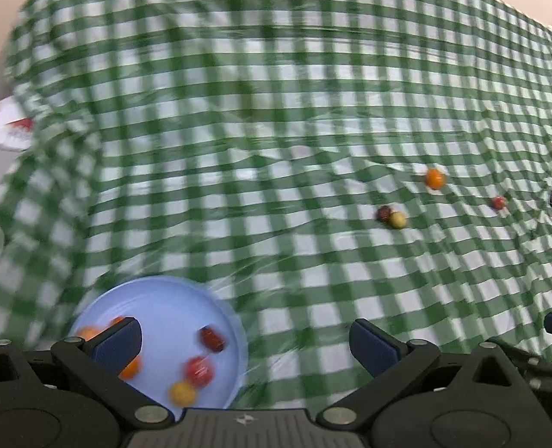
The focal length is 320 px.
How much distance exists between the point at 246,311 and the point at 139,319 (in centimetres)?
12.9

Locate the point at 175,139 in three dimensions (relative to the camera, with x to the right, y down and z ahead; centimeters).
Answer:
(-18.8, -16.3, 57.4)

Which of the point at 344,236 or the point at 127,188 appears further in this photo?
the point at 127,188

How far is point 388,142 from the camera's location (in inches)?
25.48

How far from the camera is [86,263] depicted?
0.390 metres

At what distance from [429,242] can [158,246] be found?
1.357ft

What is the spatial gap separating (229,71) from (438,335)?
55.3cm

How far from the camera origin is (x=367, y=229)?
1.595 ft

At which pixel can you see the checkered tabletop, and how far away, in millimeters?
[257,128], 606 millimeters

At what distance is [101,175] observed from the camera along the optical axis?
0.526 m

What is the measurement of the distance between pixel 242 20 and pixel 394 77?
346 mm

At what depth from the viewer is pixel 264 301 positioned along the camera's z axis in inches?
15.05

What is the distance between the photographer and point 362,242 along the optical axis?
18.37 inches

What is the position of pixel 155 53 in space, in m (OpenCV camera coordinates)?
(-0.216, -0.323, 0.509)

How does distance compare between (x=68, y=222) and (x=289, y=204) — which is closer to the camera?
(x=68, y=222)

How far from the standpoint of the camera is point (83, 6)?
417 millimetres

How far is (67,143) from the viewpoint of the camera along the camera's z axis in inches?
17.06
